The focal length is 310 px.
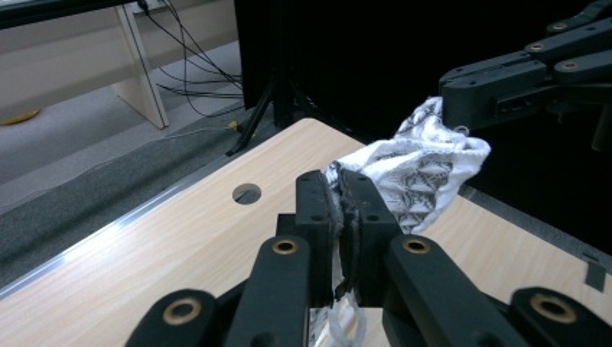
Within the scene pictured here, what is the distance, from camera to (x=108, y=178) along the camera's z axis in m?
1.378

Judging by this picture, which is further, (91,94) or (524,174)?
(91,94)

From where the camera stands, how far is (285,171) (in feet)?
1.872

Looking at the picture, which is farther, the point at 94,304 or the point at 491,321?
the point at 94,304

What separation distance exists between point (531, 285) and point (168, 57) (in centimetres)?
160.2

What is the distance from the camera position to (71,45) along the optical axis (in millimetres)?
1188

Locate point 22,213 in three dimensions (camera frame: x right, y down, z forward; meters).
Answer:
(-1.117, 0.155, 1.224)

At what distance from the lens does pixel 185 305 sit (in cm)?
5.5

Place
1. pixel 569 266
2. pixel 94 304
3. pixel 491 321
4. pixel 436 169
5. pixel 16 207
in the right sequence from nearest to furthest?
pixel 491 321 < pixel 436 169 < pixel 94 304 < pixel 569 266 < pixel 16 207

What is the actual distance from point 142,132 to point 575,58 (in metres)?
1.774

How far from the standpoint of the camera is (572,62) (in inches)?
5.36

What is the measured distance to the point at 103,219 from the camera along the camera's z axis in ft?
4.029

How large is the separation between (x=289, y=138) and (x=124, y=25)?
1080mm

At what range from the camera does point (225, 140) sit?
5.215 feet

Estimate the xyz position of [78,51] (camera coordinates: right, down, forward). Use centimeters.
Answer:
(-88.8, -47.7, 121.2)

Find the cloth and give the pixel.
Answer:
(420, 165)

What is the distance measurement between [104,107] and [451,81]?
2.058m

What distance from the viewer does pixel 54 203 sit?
127.0cm
